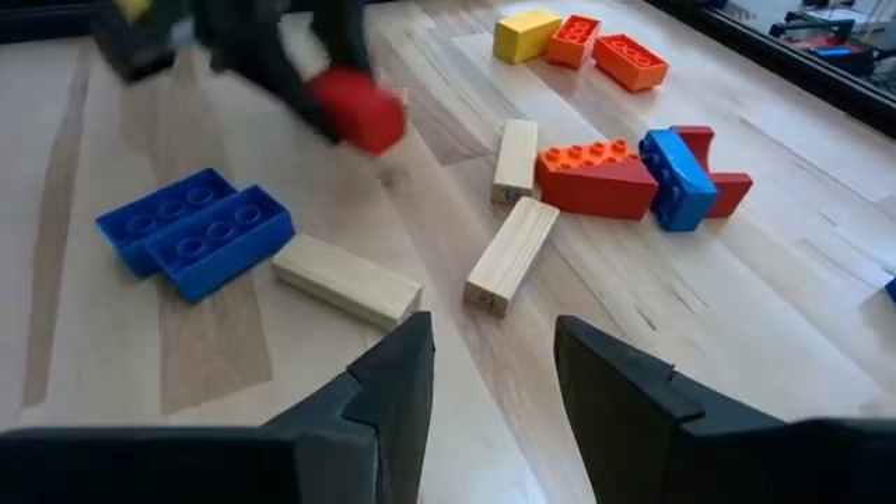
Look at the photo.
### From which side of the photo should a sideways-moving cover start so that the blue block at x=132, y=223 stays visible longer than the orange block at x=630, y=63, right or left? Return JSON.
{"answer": "right"}

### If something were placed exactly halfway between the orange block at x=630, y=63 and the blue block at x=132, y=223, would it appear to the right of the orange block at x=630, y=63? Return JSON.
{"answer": "no"}

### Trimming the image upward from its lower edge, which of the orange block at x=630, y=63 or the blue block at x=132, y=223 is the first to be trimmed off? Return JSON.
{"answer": "the blue block"}

